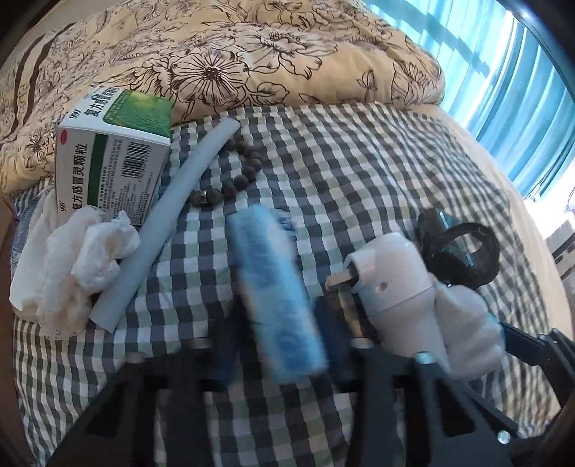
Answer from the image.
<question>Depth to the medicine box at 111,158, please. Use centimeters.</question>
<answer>I'd estimate 9.6 cm.</answer>
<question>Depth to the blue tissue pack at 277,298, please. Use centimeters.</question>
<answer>I'd estimate 8.0 cm.</answer>
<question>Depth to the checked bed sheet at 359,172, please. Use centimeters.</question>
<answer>I'd estimate 17.4 cm.</answer>
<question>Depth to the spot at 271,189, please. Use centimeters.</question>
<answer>I'd estimate 17.1 cm.</answer>
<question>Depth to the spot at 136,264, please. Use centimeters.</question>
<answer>I'd estimate 12.1 cm.</answer>
